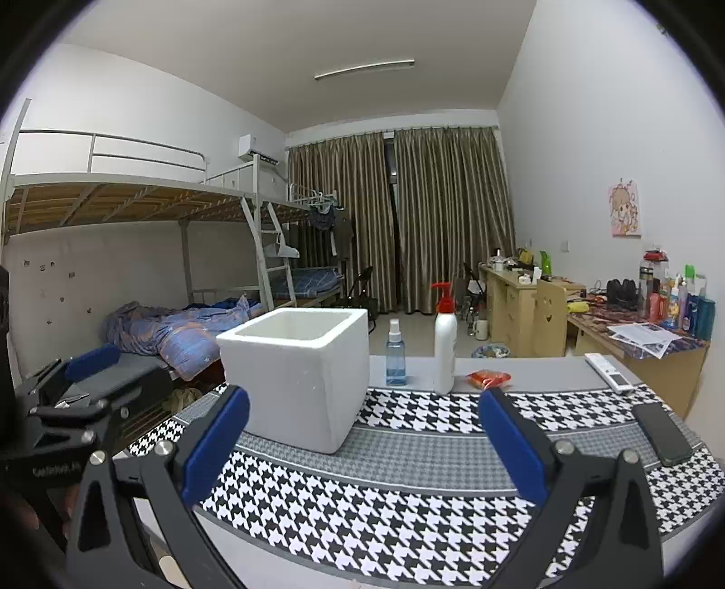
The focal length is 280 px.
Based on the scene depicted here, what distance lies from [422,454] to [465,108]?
14.773ft

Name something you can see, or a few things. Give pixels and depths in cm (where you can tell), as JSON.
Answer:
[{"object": "white remote", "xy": [608, 373]}, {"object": "white pump bottle", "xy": [445, 345], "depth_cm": 45.2}, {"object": "black phone", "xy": [662, 433]}, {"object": "blue spray bottle", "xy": [395, 354], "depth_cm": 51.6}]

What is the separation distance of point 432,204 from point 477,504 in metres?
3.871

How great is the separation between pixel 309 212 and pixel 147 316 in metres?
2.104

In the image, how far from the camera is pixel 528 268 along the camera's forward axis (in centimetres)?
257.0

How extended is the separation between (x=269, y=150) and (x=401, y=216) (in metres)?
2.259

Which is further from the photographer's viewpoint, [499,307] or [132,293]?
[499,307]

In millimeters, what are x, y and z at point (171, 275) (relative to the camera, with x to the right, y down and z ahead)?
(-1815, -316, 2162)

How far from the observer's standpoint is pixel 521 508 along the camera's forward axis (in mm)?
204

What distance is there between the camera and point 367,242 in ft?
13.041

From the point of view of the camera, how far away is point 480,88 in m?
2.563

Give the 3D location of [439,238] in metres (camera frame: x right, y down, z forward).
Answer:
(1.066, -0.979, 3.704)

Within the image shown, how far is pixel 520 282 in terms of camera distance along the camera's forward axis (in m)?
1.689

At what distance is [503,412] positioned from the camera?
0.088 metres

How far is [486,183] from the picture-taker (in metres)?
3.352

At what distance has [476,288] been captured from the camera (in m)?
3.087

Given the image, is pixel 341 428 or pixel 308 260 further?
pixel 308 260
